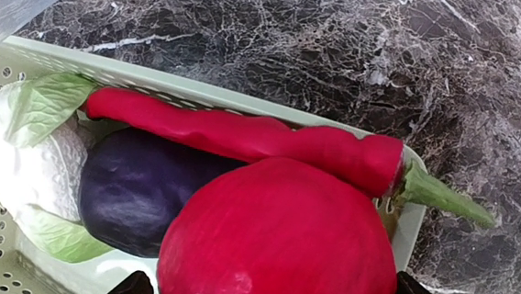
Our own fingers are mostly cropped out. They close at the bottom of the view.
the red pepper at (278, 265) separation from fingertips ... 3.1cm
